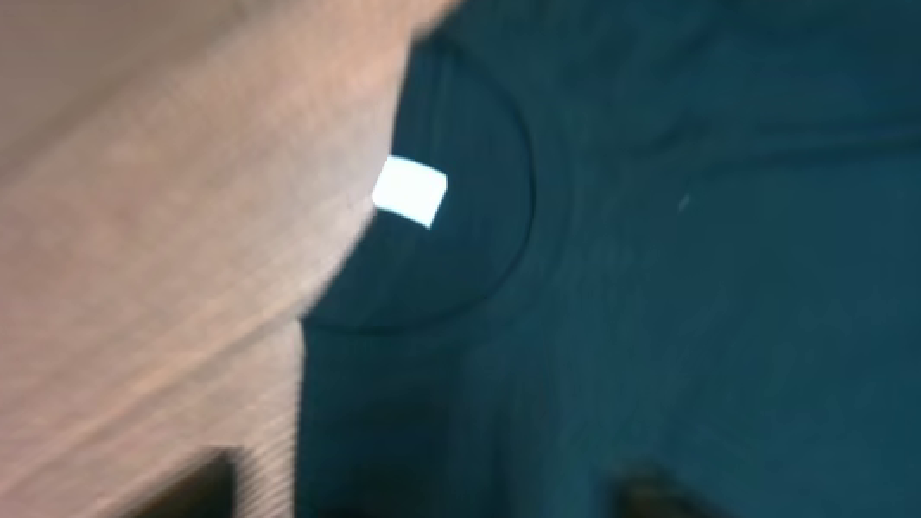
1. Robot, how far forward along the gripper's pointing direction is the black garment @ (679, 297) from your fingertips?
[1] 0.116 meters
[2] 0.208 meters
2
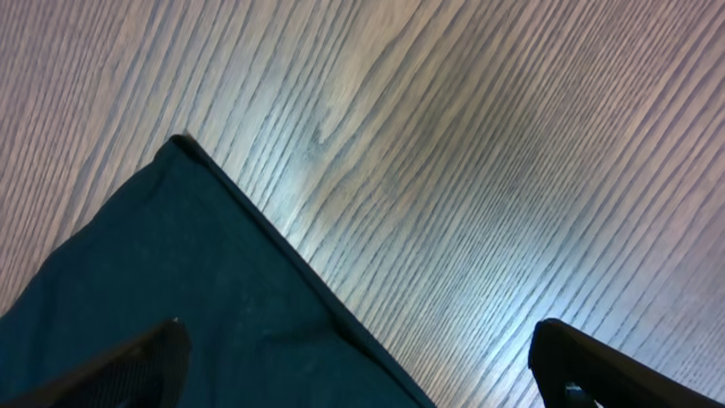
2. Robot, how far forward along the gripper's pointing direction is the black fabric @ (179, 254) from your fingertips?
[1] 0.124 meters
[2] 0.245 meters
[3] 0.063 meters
1
